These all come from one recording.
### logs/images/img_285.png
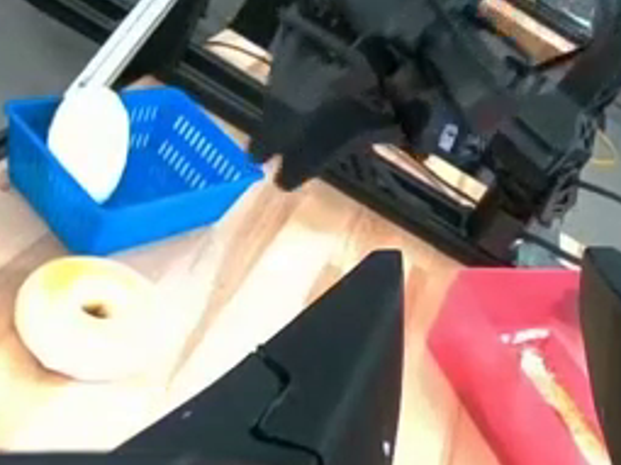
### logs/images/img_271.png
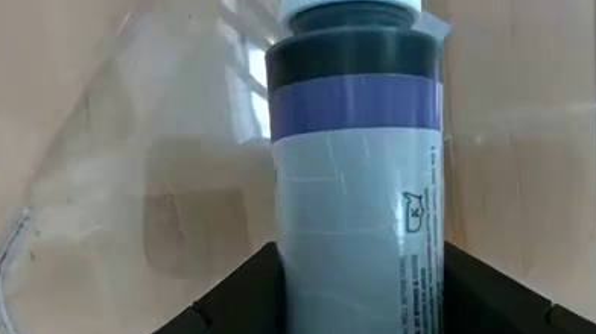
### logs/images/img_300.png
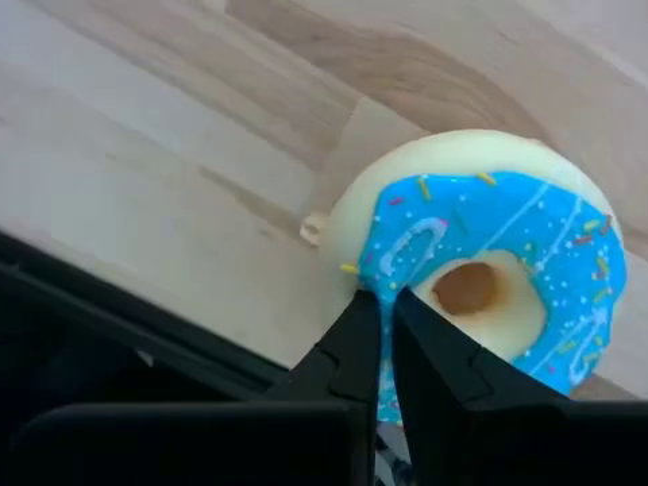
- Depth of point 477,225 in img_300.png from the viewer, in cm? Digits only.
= 10.4
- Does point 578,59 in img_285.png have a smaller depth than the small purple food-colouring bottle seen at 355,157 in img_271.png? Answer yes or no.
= no
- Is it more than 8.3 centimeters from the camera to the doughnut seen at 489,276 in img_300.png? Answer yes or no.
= yes
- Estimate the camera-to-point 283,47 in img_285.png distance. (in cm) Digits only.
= 40.9
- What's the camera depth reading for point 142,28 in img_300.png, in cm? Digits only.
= 13.7
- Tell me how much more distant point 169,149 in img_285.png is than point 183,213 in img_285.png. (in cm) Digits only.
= 9.3
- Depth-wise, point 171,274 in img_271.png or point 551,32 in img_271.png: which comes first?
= point 551,32 in img_271.png
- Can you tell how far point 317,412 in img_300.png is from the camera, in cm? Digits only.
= 3.5
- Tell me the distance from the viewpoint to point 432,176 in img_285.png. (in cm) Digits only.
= 82.8
